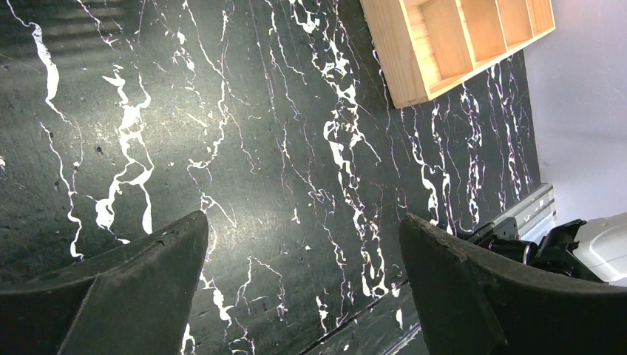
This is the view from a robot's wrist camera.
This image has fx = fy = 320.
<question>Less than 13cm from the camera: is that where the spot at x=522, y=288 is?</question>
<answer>yes</answer>
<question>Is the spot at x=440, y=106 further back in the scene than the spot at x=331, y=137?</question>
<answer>yes</answer>
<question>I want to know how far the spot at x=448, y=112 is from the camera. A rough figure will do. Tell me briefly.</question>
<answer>Roughly 47cm.</answer>
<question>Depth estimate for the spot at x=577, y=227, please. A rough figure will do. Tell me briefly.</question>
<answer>Roughly 42cm.</answer>
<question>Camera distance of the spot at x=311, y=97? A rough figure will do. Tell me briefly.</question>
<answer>33cm.</answer>
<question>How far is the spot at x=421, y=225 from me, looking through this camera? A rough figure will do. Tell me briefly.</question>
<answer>12cm.</answer>
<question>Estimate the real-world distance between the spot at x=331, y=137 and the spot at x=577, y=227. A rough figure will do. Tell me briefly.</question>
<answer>roughly 36cm</answer>
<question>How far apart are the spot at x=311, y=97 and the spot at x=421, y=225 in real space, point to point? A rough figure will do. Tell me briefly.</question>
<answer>23cm</answer>
